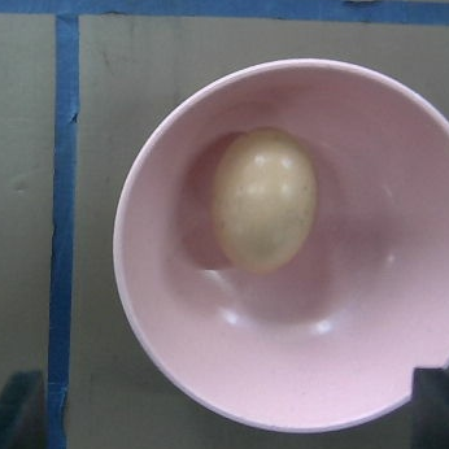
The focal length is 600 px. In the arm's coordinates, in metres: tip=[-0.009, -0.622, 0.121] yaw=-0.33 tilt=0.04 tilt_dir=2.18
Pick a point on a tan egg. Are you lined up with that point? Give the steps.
Tan egg: pixel (265, 199)
Where the gripper would land: (213, 279)
Error right in the picture: about 0.020 m
Error up in the picture: about 0.040 m
Picture right, in the arm's axes = (cos(yaw), sin(yaw)) = (cos(-0.33), sin(-0.33)) = (0.946, -0.324)
Picture up, in the arm's axes = (-sin(yaw), cos(yaw)) = (0.324, 0.946)
Move = error right * picture right + error up * picture up = 0.020 * (0.946, -0.324) + 0.040 * (0.324, 0.946) = (0.032, 0.031) m
New position = tip + move = (-0.009, -0.622) + (0.032, 0.031) = (0.023, -0.591) m
Length of the move = sqrt(0.032^2 + 0.031^2) = 0.045 m
Lined up (within 0.02 m)? 0.045 >= 0.02, so no
